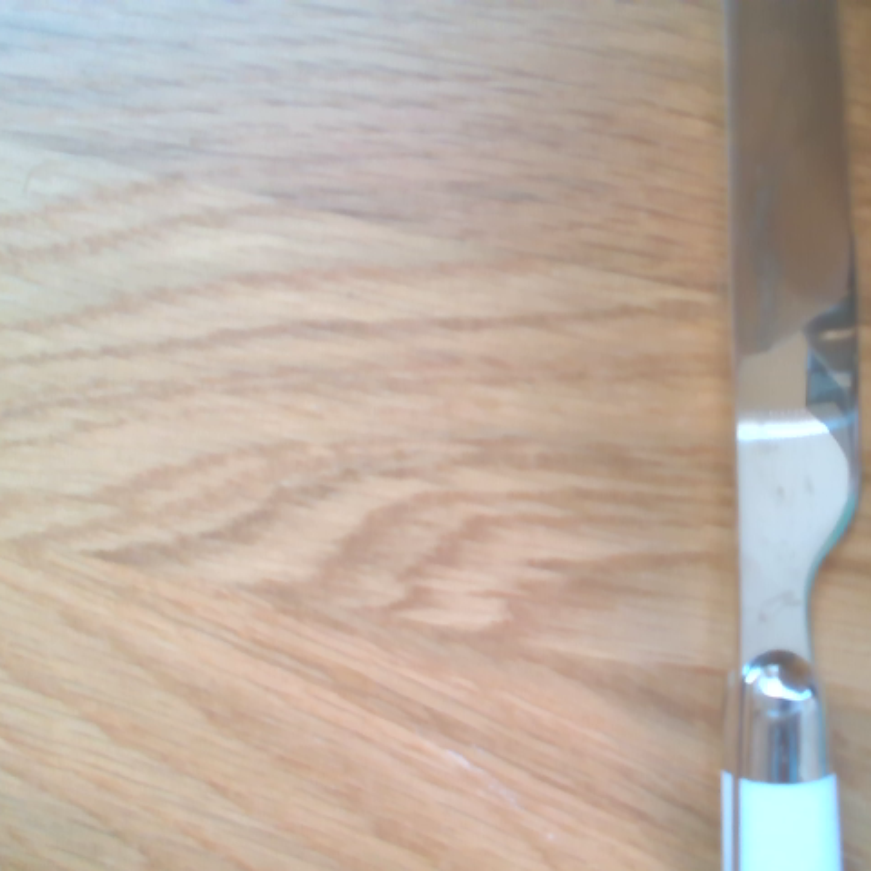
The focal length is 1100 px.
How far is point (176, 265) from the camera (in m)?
0.14
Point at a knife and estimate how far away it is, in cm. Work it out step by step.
Position in the image: (792, 253)
Opposite edges: (738, 435), (858, 435)
Span in pixels = 858 - 738 = 120 px
True span: about 1.5 cm
Depth = focal length * true span / span in pixels = 1100 * 1.5 / 120 = 13.8 cm
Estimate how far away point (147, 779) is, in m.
0.14
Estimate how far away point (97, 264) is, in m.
0.14
